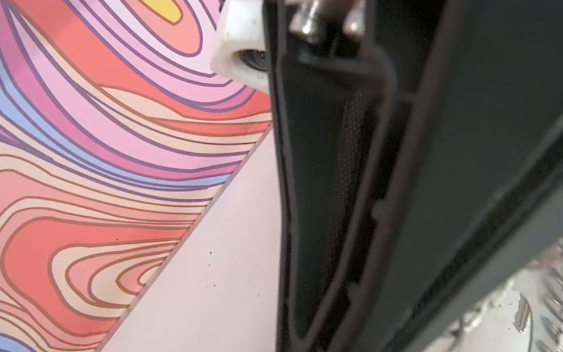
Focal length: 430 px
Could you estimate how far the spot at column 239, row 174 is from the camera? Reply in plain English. The depth of the spot at column 239, row 174 is 60.7 cm.
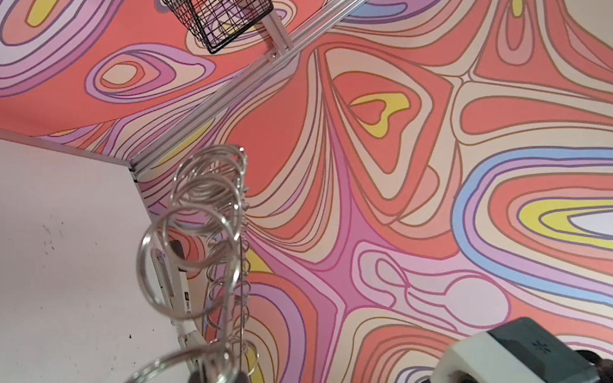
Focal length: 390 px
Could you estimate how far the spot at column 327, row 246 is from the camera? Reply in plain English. The depth of the spot at column 327, row 246 is 82.5 cm.
